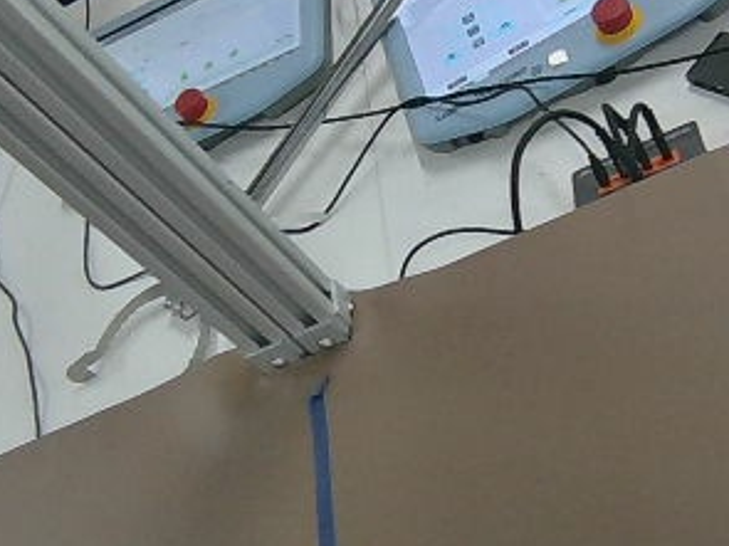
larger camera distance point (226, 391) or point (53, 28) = point (226, 391)
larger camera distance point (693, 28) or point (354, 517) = point (693, 28)
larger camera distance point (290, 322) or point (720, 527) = point (290, 322)
